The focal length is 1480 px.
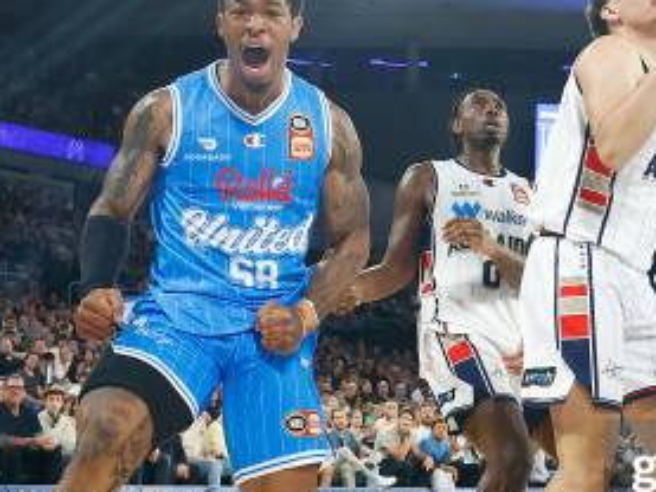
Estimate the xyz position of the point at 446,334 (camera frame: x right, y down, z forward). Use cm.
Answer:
(46, 34, 575)

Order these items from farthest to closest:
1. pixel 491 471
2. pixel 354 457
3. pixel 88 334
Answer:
pixel 354 457 > pixel 491 471 > pixel 88 334

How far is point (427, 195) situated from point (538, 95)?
27.3m

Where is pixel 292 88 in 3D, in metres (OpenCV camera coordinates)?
(-0.10, -0.46, 4.42)

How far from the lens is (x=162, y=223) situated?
14.0 feet

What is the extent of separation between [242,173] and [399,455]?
14.0m

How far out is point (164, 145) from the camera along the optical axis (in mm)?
4199

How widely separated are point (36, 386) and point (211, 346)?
13.6 meters

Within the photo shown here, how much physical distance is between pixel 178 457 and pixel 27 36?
1583 cm

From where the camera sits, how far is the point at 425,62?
3288cm

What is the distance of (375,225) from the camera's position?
3213 cm

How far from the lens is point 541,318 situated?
440 centimetres

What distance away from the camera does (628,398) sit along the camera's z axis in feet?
15.4

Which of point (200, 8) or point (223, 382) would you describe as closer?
point (223, 382)

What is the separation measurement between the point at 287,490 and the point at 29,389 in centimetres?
1345

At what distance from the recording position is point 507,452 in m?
5.28

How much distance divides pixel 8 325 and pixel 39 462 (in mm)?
7518

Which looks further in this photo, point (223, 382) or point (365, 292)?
point (365, 292)

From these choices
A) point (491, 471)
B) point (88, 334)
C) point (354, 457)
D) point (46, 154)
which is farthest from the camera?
point (46, 154)

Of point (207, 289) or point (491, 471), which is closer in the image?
point (207, 289)

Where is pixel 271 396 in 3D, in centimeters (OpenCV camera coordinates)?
(-15, 41, 407)

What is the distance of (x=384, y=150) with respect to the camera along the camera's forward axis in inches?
1299

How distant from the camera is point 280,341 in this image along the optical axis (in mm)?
4012
